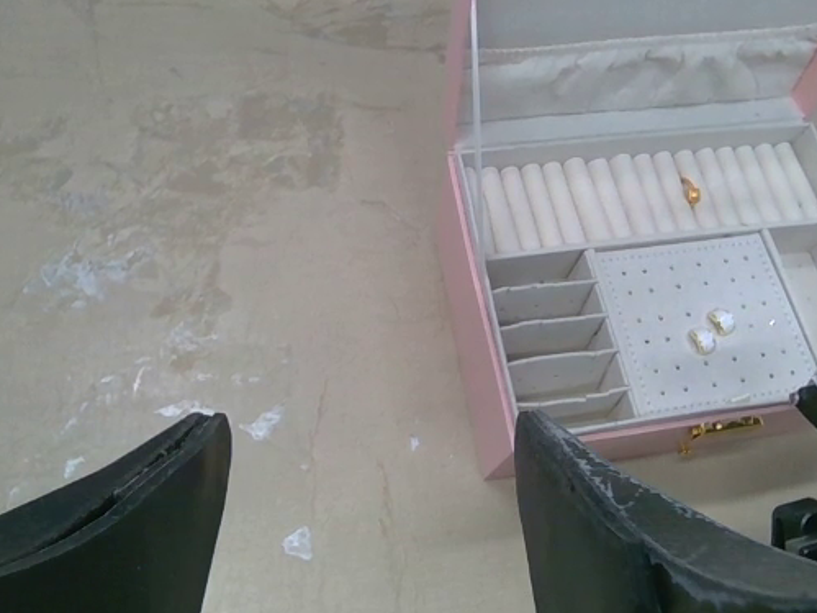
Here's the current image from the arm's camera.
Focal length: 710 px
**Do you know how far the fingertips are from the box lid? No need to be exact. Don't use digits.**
Thirty-one centimetres

